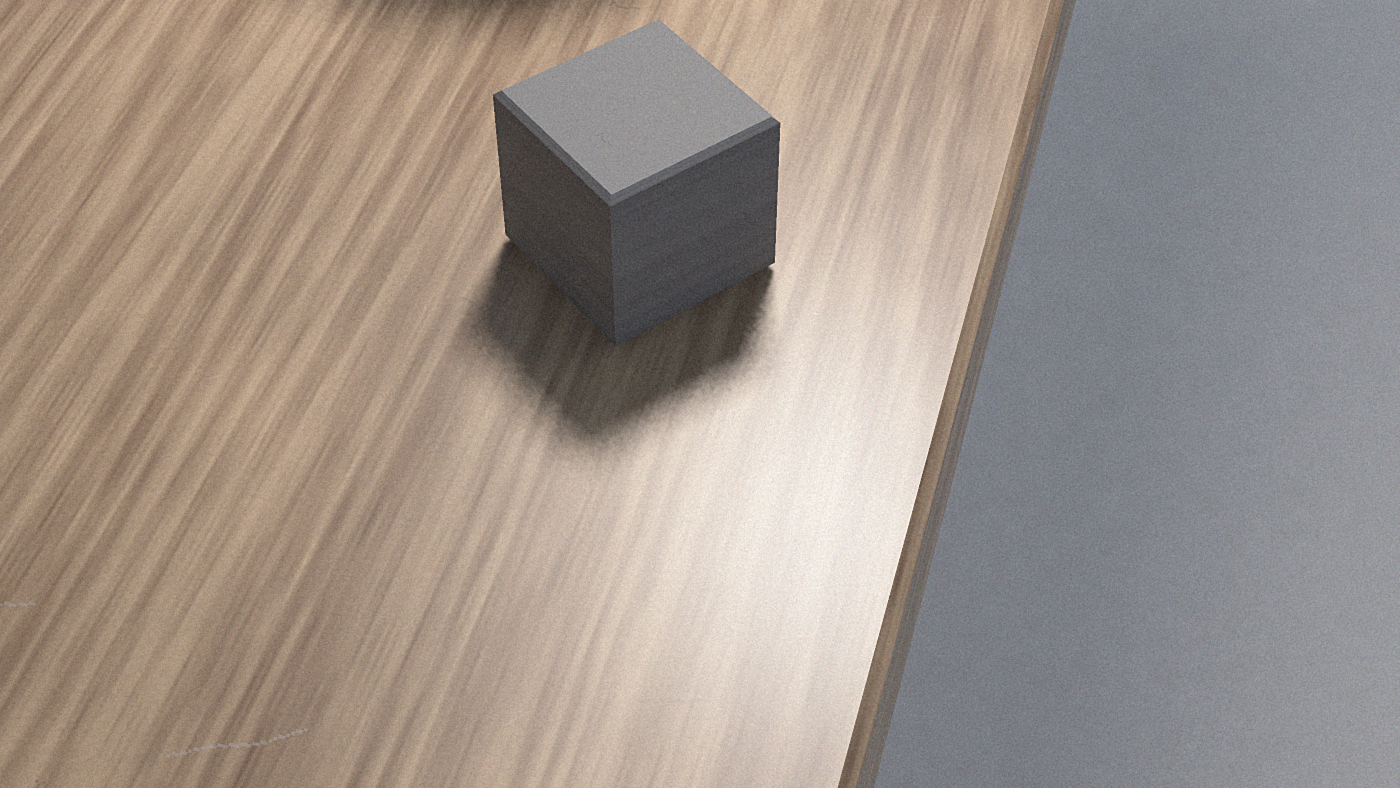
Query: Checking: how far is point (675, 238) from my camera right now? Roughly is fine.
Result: About 28 cm.
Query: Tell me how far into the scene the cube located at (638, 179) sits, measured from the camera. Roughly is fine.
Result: About 27 cm.
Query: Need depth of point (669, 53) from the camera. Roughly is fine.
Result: About 29 cm.
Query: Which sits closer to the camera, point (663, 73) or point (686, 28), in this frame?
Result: Point (663, 73).
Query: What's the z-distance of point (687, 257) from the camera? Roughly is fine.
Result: About 28 cm.
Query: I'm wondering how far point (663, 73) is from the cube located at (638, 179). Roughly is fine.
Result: About 2 cm.
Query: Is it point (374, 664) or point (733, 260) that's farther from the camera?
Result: Point (733, 260).
